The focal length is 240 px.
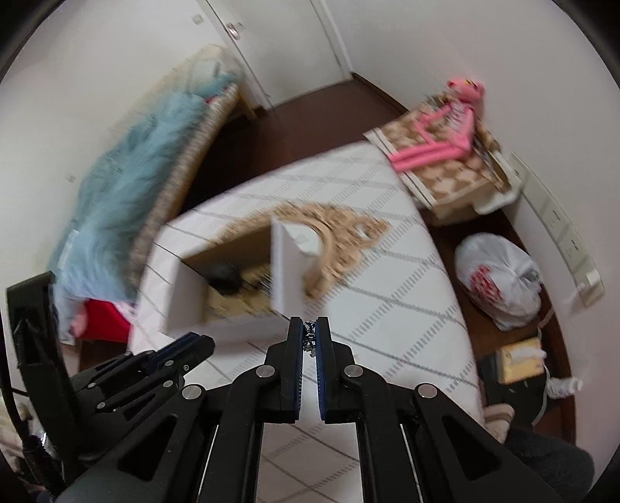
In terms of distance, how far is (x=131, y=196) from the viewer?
0.583 m

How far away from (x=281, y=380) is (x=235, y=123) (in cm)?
260.5

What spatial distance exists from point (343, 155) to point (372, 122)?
3.688ft

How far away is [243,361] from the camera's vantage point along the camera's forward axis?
10.88 inches

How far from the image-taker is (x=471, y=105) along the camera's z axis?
0.464m

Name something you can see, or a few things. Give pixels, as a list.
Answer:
- silver chain [309,337]

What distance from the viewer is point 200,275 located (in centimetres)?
36.1

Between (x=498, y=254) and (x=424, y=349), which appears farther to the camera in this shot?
(x=498, y=254)

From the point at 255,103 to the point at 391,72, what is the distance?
148.7 cm

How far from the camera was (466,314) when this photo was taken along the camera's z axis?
56.0 cm

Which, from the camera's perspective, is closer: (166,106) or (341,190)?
(341,190)

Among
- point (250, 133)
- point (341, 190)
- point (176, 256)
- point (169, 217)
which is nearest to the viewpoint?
point (341, 190)

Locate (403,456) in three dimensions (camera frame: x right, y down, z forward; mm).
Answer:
(22, 45, 38)

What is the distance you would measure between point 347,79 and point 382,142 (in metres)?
1.768

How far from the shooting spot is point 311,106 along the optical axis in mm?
1691

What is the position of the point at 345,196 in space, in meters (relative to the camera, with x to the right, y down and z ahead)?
(0.057, -0.103, 0.356)

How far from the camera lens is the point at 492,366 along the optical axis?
440 mm

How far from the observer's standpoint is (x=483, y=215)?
638 millimetres
